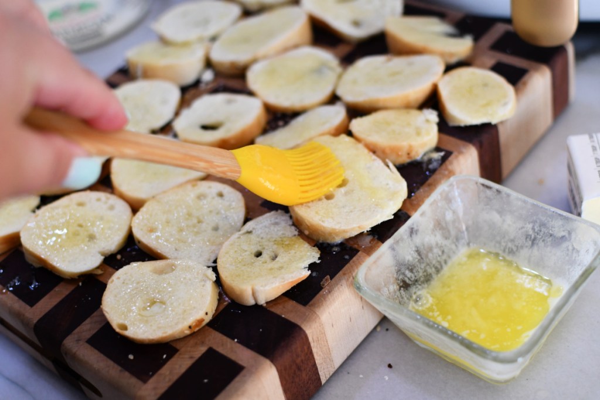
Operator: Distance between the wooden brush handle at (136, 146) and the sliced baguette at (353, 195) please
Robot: About 142mm, straight-line.
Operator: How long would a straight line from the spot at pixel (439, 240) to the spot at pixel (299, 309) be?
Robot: Around 92mm, point to point.
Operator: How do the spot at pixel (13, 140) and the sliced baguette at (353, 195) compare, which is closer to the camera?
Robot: Should be the spot at pixel (13, 140).
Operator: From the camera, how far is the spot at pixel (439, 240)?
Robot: Roughly 517mm from the viewpoint.
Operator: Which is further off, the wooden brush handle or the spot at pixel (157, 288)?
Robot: I'd go with the spot at pixel (157, 288).
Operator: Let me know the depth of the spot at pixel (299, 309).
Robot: Its depth is about 477mm.
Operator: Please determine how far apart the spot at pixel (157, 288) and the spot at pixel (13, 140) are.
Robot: Somewhere around 150mm.
